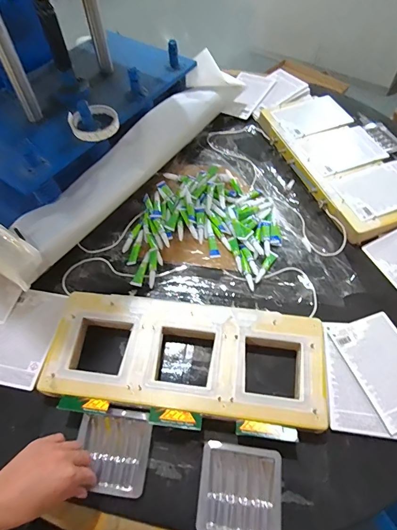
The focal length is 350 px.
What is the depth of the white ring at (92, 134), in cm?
66.9
